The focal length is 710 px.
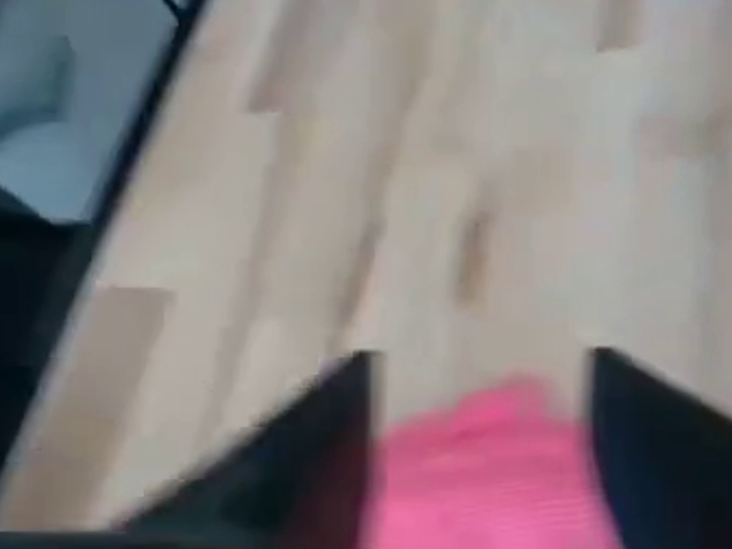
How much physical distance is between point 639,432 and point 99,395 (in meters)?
0.261

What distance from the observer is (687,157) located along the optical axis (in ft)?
0.761

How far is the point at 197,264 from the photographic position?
0.306m

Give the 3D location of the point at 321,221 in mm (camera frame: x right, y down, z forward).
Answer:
(-18, -22, 288)

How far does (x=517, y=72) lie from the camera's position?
0.278 metres

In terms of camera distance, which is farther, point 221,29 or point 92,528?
point 221,29

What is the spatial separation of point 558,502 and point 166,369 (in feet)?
0.534

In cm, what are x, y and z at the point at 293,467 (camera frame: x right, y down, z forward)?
(-0.7, 1.8, 6.7)

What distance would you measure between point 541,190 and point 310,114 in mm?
118

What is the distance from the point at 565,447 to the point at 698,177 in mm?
101

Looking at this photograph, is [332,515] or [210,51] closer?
[332,515]

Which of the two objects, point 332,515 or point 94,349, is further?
point 94,349

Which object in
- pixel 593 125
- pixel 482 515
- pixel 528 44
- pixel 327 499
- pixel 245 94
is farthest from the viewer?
pixel 245 94

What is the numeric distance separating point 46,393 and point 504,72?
9.24 inches

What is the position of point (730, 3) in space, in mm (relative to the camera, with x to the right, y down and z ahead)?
(136, -101, 251)

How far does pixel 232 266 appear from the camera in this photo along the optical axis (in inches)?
11.71

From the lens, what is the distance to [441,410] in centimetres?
23.1

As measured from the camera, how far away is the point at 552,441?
0.692ft

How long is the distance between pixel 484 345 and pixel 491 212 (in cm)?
5.1

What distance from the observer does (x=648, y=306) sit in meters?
0.217

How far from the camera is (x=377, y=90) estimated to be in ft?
1.005

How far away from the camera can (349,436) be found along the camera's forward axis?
0.075 meters

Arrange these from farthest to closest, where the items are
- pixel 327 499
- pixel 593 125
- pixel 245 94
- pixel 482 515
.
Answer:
pixel 245 94, pixel 593 125, pixel 482 515, pixel 327 499
